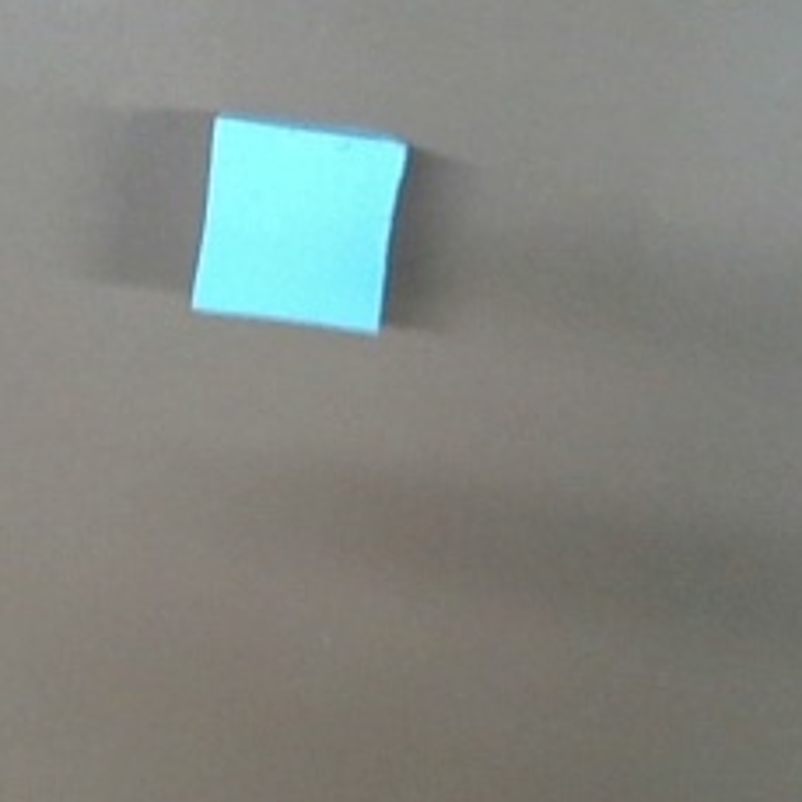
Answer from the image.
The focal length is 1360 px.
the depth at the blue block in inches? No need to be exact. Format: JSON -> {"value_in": 16}
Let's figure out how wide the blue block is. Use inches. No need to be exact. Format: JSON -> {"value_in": 2}
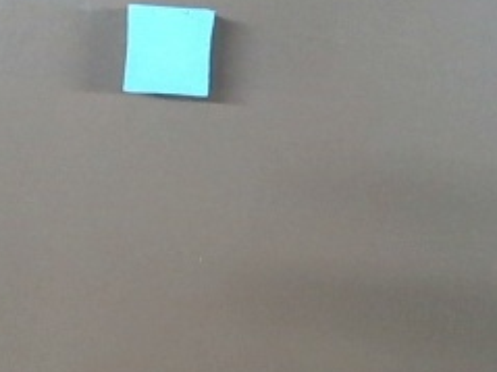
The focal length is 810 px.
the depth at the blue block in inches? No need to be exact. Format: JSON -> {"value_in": 22}
